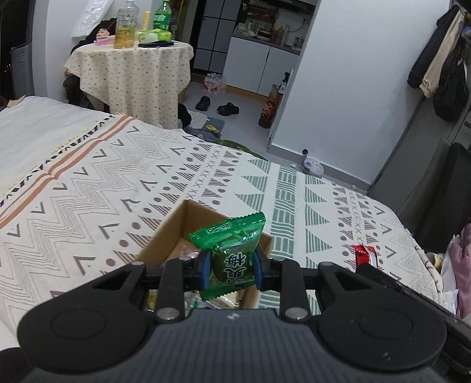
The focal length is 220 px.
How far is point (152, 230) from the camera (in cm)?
39.7
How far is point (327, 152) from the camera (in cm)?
152.4
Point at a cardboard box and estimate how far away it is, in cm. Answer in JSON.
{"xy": [190, 216], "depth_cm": 35.6}
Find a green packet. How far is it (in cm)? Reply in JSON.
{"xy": [232, 239], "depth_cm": 13.5}
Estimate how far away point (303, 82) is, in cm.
125.0
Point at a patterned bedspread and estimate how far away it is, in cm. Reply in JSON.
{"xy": [81, 217], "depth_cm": 36.7}
